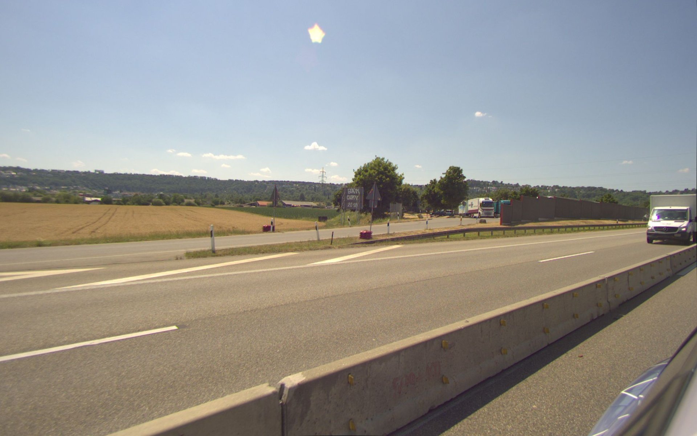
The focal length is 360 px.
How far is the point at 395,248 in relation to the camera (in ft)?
54.9

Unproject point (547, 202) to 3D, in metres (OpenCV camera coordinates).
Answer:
(29.19, -1.53, 51.70)

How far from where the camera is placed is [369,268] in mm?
10263

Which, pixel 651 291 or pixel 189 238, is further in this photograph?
pixel 189 238

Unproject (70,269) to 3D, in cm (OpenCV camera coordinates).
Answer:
(-739, 145, 976)

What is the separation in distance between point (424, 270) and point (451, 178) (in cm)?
5689

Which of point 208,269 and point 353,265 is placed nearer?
point 208,269

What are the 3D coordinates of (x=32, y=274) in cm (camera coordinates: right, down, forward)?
(-775, 145, 899)

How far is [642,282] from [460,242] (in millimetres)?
13312

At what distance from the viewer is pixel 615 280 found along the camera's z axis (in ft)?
19.8

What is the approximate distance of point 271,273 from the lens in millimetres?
9343

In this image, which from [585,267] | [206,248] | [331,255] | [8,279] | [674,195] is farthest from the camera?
[674,195]

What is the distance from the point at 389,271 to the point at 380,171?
42.9 meters

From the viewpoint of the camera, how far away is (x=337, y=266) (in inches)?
420

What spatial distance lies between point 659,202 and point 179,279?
2896cm

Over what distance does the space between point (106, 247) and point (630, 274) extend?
17.6m

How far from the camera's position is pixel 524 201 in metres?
46.0

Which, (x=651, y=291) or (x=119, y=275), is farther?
(x=119, y=275)

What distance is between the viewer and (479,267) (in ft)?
34.4

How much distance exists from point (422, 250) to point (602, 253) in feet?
23.7

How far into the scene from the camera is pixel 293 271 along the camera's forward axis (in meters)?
9.67

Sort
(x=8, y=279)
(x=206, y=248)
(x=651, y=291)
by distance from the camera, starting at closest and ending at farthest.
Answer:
(x=651, y=291) → (x=8, y=279) → (x=206, y=248)

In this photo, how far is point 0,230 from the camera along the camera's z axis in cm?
3548
